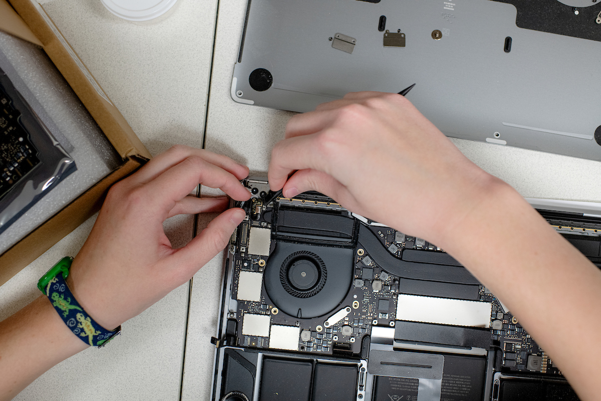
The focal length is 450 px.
Measured in 3D, the distance from the circuit board near 357,288 to the blue patterned wristband near 76,314 is 20 cm.
The real-world distance between point 456,38 and point 528,267 is approximately 22 cm.
The extra depth of point 393,104 over point 528,267 is 4 cm.
The distance between the lens and the blue patterned wristband is 30 cm.
The circuit board near 357,288 is at a depth of 34 cm.
Between point 207,9 and point 393,104, the distance is 20 cm.
Point 456,38 has a depth from the camera of 37 cm.
